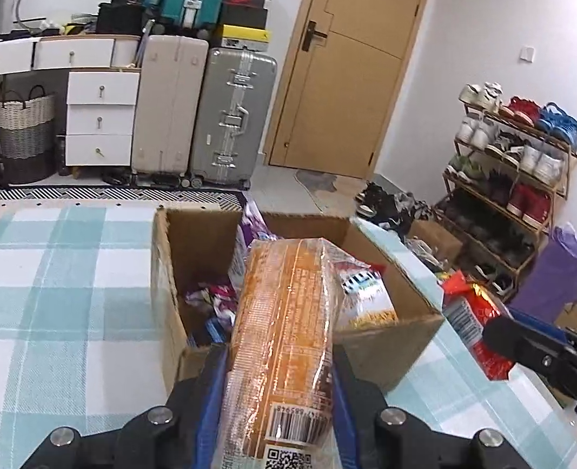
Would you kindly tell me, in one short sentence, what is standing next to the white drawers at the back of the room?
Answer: A suitcase is standing next to the white drawers.
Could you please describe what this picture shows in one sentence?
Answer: A gripper holds an orange-brown item in clear plastic wrapping in front of an open cardboard box of packets on a checked cloth, with suitcases, a door and a shoe rack behind.
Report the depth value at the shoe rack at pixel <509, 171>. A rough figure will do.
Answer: Approximately 1.9 m.
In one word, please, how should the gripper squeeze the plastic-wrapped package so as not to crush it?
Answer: Gently
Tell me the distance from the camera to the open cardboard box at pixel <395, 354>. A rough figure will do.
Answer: I'd say 0.3 m.
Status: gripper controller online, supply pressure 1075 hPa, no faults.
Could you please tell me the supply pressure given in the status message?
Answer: 1075 hPa
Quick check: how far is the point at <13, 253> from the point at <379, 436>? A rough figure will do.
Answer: I get 0.5 m.
